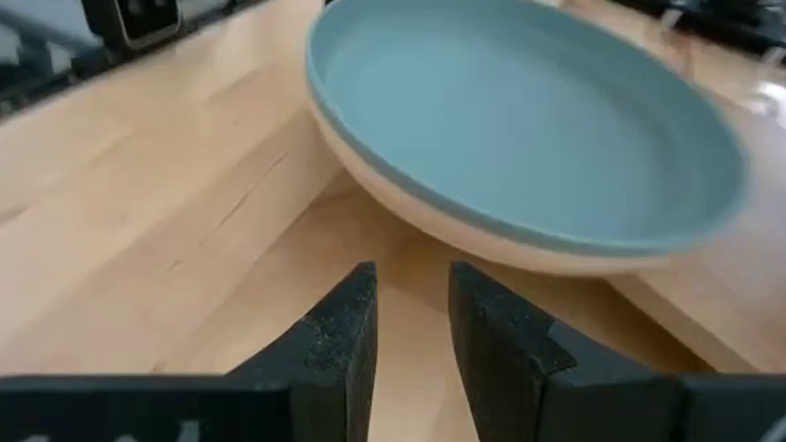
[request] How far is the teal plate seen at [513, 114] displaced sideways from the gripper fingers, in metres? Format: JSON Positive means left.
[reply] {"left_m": -0.060}
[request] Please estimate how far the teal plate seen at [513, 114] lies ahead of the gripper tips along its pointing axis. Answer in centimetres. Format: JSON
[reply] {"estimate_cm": 13.8}
